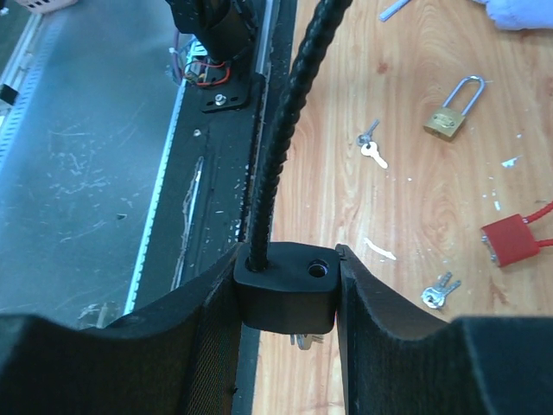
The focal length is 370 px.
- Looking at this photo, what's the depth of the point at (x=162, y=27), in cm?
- around 61 centimetres
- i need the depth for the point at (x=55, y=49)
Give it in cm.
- around 73 centimetres
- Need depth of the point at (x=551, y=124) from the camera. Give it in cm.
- around 31 centimetres
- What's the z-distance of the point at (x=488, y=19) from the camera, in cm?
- around 37 centimetres
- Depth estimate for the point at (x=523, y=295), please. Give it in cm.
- around 27 centimetres
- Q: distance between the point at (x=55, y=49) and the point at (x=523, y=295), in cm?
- around 84 centimetres
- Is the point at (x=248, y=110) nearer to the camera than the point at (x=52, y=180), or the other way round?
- the point at (x=248, y=110)
